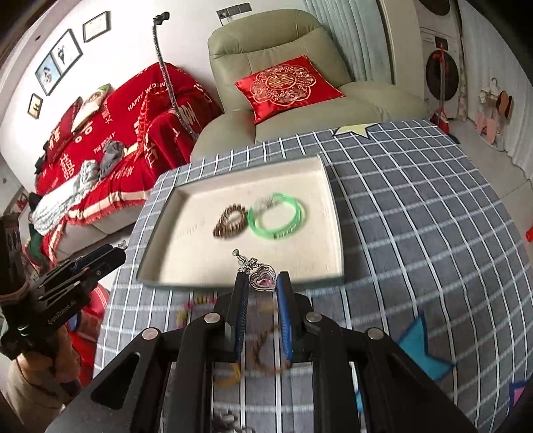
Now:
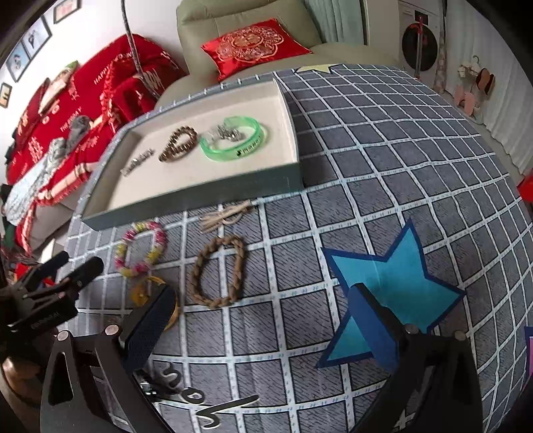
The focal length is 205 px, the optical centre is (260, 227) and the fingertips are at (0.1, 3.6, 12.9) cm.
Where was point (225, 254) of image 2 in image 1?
[279, 337]
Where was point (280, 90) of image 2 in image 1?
[323, 166]
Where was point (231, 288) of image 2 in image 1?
[283, 364]
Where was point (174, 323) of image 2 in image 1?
[236, 383]
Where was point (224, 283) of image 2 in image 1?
[278, 359]
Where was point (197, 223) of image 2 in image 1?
[255, 308]
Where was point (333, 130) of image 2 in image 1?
[371, 220]
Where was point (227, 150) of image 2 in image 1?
[273, 231]
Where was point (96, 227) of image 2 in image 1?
[151, 287]
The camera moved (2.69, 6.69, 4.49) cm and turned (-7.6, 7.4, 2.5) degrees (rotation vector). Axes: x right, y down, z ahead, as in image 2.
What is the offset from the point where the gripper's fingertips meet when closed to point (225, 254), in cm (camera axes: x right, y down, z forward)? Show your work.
Match in image 1: (279, 337)
Lens distortion: too large to triangulate
Depth by eye ≈ 16.7 cm
Right of the camera = (x - centre x) * depth / focal length = (225 - 260) * 16.7 / 205 = -2.9 cm
Down from the camera = (y - centre y) * depth / focal length = (254 - 227) * 16.7 / 205 = 2.2 cm
Offset = (right, down, depth) - fingertips = (-2.9, 2.2, 16.7) - (0.1, 3.6, 12.9) = (-3.0, -1.4, 3.8) cm
Between the fingers? no
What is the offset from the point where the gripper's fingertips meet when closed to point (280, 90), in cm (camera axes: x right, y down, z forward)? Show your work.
Match in image 1: (323, 166)
Lens distortion: too large to triangulate
Depth by eye ≈ 23.0 cm
Right of the camera ≈ 2.7 cm
Down from the camera ≈ -18.3 cm
Offset = (right, down, depth) - fingertips = (2.7, -18.3, 23.0) - (0.1, 3.6, 12.9) = (2.6, -21.9, 10.1) cm
Between the fingers? no
